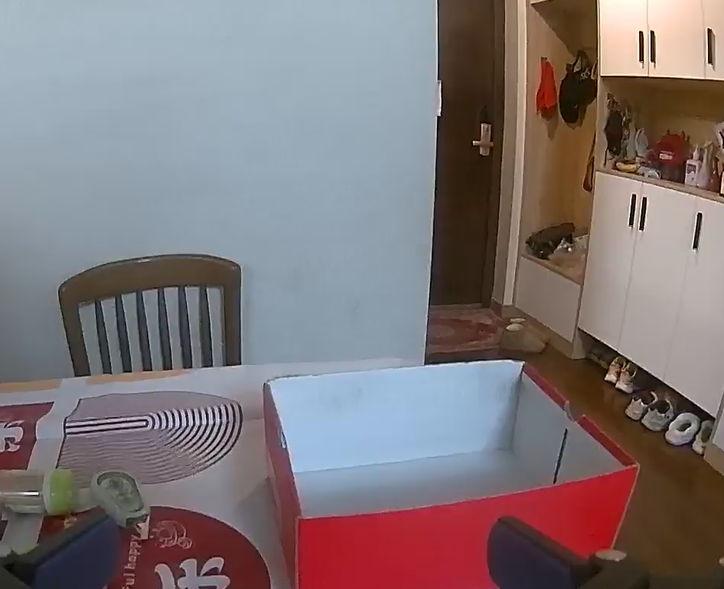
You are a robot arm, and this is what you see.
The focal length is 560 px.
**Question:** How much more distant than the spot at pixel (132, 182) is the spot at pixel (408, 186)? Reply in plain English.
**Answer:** Estimated 0.21m.

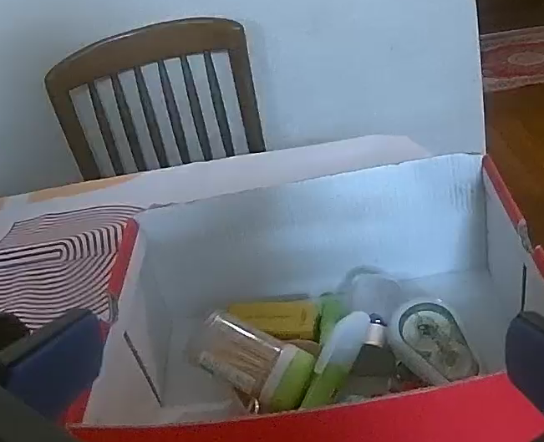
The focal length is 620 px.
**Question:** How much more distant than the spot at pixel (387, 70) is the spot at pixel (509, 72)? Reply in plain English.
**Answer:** Estimated 1.14m.

